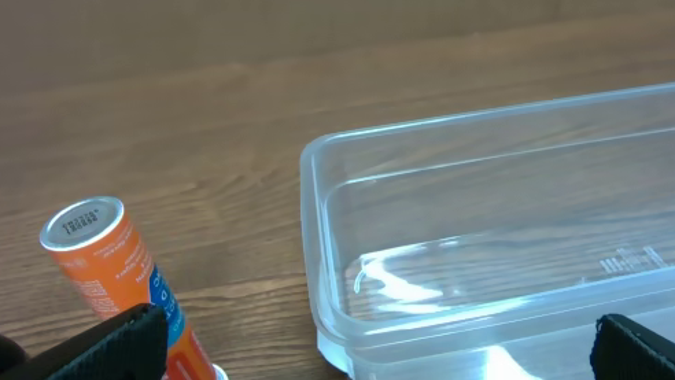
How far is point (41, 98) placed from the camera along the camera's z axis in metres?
0.577

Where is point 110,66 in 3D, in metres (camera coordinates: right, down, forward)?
(-0.287, -0.158, 0.587)

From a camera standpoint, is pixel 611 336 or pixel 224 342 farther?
pixel 224 342

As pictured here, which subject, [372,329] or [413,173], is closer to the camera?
[372,329]

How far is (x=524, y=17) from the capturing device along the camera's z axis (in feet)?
1.920

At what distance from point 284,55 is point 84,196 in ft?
0.993

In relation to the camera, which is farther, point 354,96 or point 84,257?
point 354,96

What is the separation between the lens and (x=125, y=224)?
0.171 metres

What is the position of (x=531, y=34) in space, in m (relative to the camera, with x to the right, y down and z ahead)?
(0.261, -0.208, 0.568)

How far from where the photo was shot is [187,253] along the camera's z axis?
340 millimetres

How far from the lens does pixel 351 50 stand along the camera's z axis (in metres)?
0.589

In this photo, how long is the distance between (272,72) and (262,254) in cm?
30.5

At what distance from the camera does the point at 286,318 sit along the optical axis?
28.5 centimetres

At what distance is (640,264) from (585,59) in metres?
0.317

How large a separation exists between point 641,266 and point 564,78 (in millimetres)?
269

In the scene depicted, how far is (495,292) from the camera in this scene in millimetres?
276

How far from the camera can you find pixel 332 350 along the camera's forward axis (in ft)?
0.553

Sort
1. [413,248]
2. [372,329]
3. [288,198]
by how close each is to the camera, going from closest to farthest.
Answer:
[372,329] → [413,248] → [288,198]

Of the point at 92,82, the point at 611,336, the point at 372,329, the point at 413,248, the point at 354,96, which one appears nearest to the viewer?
the point at 611,336

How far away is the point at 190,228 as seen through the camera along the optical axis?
1.184ft

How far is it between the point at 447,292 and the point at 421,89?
0.894 feet

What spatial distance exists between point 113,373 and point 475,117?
0.218 meters

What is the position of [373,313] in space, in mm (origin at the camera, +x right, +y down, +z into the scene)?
(23, 76, 278)
